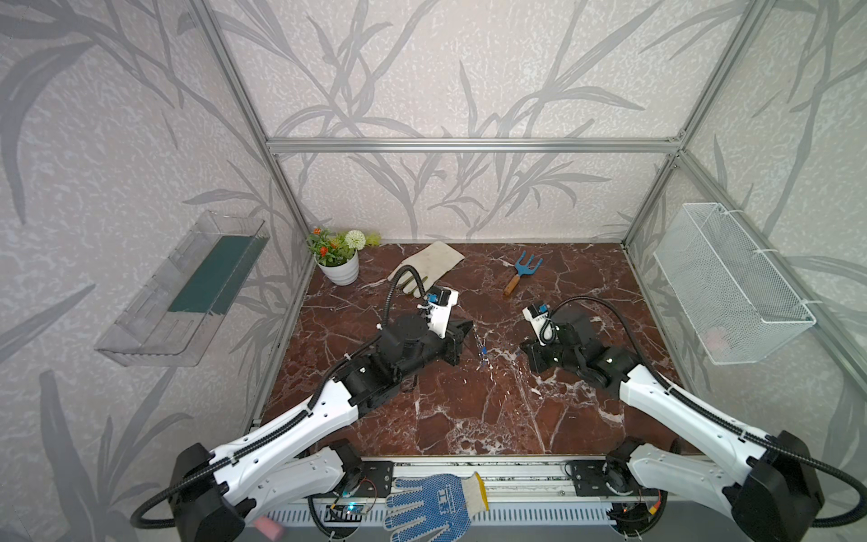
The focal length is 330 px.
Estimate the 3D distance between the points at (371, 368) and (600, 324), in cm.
75.3
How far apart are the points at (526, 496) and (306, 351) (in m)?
0.688
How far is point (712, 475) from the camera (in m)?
0.503
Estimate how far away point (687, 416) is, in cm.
47.5
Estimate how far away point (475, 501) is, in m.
0.714
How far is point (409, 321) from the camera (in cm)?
54.3
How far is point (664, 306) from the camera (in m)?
1.083
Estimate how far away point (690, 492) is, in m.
0.531
